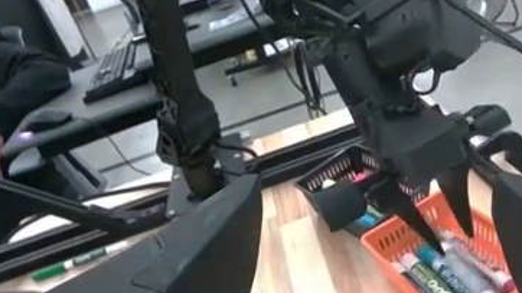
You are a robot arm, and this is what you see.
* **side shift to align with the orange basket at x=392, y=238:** Right: 5.4 cm.
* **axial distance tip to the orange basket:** 32.0 cm.
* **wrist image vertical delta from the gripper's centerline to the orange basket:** Down: 24.8 cm.
